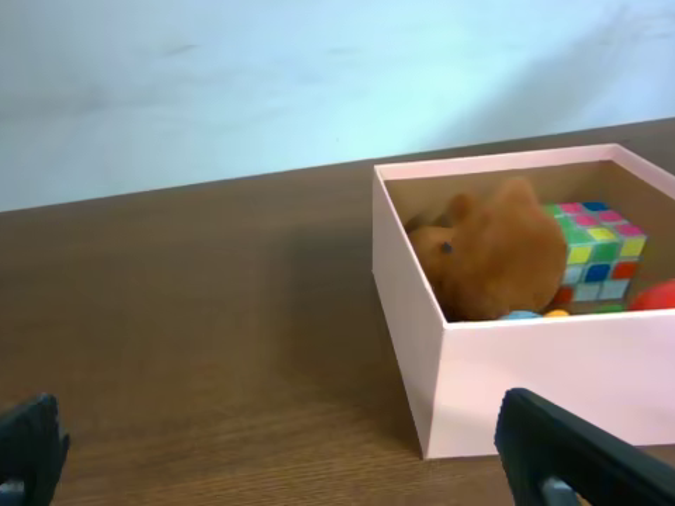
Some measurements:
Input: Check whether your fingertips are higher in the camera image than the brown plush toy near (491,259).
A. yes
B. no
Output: B
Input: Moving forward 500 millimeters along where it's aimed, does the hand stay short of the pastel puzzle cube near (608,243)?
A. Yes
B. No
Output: B
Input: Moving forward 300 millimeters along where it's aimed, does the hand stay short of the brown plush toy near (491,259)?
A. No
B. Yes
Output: A
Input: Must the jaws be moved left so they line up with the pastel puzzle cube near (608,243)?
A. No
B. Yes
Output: A
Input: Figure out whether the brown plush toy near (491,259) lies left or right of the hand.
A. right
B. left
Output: A
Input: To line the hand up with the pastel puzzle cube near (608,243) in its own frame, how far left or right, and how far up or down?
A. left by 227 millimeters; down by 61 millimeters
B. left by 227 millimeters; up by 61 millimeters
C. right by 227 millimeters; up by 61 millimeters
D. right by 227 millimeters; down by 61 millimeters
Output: D
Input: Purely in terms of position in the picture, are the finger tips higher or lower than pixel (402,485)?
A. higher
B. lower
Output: A
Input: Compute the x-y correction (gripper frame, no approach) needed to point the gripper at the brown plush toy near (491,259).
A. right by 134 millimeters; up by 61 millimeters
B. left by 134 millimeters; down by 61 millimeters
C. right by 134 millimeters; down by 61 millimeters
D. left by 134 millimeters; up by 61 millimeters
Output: C
